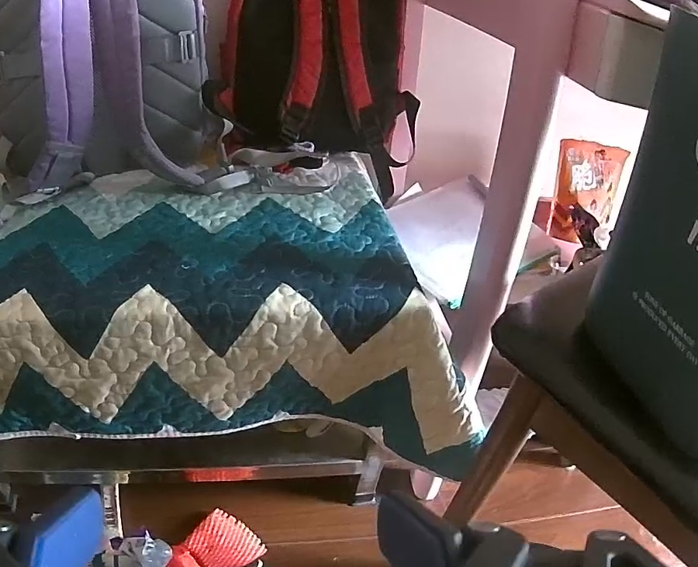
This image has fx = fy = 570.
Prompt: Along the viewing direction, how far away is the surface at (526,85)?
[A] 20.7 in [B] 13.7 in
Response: A

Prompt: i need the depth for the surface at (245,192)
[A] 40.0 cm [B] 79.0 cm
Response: B

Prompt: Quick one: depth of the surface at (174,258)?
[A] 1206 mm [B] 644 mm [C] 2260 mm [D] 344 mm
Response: B

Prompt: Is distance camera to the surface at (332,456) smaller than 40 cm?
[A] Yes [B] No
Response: B

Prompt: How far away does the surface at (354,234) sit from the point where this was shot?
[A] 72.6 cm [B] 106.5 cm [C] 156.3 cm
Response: A

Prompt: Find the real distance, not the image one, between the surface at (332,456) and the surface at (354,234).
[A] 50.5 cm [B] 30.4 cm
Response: B

